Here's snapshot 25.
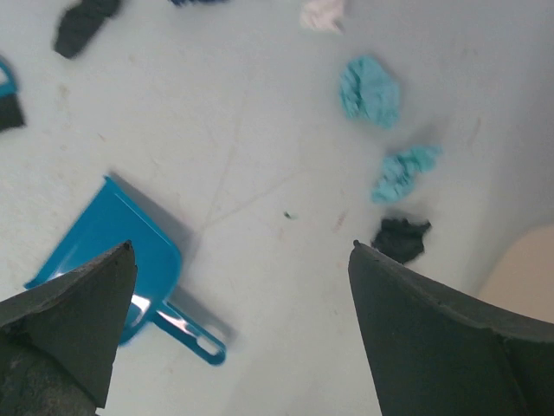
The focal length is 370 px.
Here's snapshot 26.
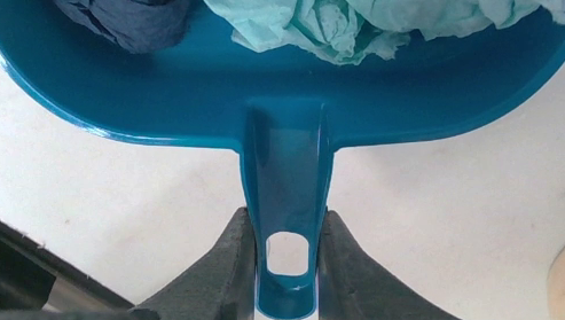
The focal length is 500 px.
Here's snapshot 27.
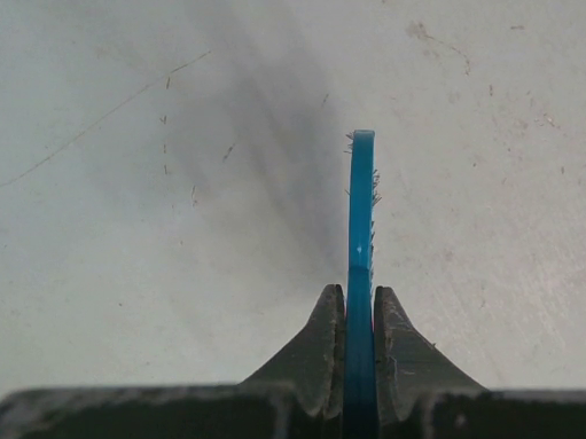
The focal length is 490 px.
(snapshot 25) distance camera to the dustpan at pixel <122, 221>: 13 inches
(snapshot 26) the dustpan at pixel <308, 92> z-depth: 5 inches
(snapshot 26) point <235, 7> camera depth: 4 inches
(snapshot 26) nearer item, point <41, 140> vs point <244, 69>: point <244, 69>
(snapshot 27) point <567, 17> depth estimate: 10 inches
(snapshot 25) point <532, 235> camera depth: 14 inches
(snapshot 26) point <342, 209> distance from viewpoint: 9 inches
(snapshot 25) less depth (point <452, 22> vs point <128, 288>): point <128, 288>
